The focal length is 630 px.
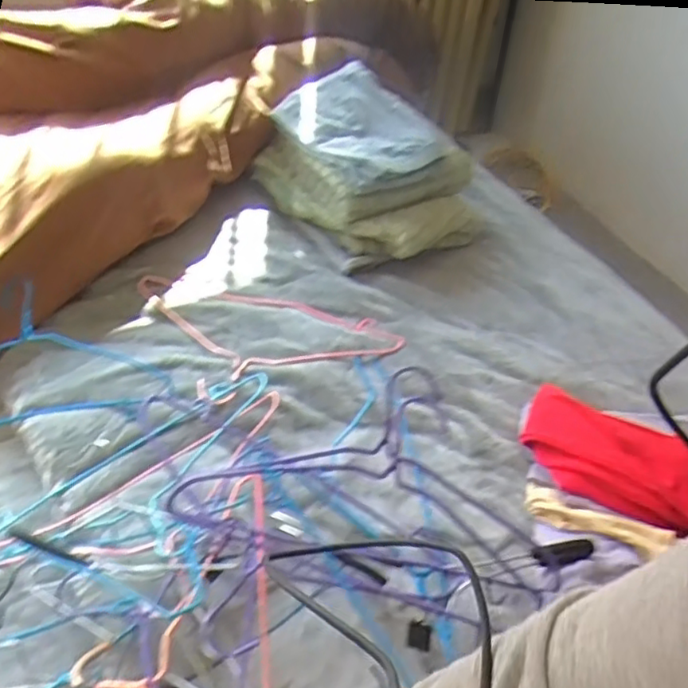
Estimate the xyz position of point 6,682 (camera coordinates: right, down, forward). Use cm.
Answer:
(-35.9, 36.1, 66.6)

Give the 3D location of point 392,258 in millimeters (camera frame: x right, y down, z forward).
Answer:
(82, -146, 1065)

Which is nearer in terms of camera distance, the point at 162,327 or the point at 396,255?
the point at 162,327

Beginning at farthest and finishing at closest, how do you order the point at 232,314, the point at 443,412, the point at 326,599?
the point at 232,314 → the point at 443,412 → the point at 326,599

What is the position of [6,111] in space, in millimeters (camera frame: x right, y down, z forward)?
(-609, -419, 1128)

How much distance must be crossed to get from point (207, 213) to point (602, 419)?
2.458 feet

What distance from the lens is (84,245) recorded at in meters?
0.970

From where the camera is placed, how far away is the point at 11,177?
923 millimetres

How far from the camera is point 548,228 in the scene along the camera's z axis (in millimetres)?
1132

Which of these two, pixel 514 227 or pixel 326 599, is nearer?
pixel 326 599

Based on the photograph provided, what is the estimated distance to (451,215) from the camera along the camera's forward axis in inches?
43.89

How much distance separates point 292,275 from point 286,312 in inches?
3.12

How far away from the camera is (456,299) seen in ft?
3.447

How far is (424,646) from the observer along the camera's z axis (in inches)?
26.48

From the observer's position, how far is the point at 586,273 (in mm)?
1121

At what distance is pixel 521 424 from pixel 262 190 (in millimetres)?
624

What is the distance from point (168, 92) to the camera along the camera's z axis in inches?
45.06

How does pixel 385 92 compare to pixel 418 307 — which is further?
pixel 385 92

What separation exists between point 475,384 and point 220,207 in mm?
571

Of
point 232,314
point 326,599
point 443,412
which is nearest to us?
point 326,599

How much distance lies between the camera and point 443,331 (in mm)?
1003

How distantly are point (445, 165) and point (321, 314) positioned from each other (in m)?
0.345

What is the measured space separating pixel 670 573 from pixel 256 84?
43.20 inches
